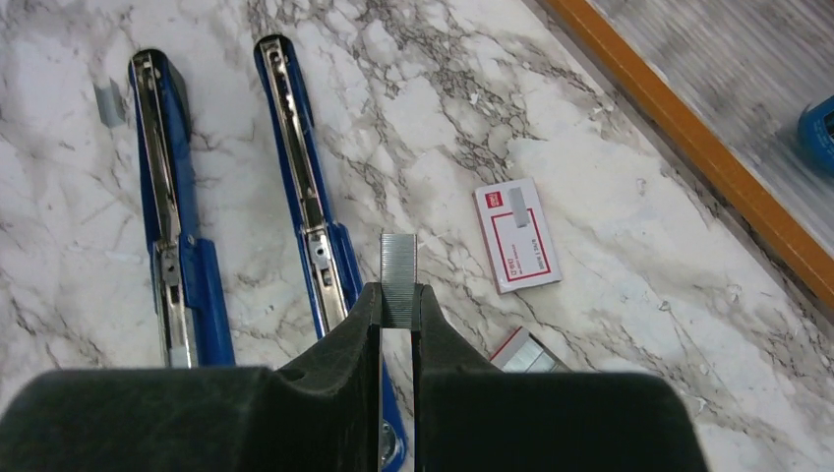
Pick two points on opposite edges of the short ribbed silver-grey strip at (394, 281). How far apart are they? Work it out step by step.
Actual span: about 1.1 cm
Endpoints: (381, 281), (415, 281)
Span in pixels = 415 - 381 = 34 px
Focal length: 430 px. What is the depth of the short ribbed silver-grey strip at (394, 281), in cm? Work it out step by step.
Distance = focal length * actual span / span in pixels = 430 * 1.1 / 34 = 13.9 cm
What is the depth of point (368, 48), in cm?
31.5
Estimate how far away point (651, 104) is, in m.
0.275
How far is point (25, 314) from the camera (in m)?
0.271
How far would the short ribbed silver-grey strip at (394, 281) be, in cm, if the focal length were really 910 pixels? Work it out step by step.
Distance = focal length * actual span / span in pixels = 910 * 1.1 / 34 = 29.4 cm
